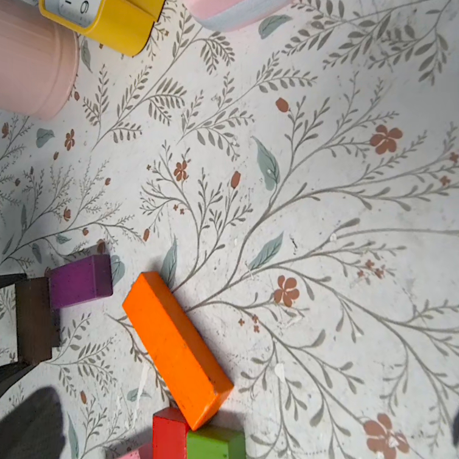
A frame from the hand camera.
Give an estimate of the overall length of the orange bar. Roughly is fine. 4 inches
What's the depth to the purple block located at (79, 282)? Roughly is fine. 12 inches
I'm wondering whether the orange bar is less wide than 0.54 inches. No
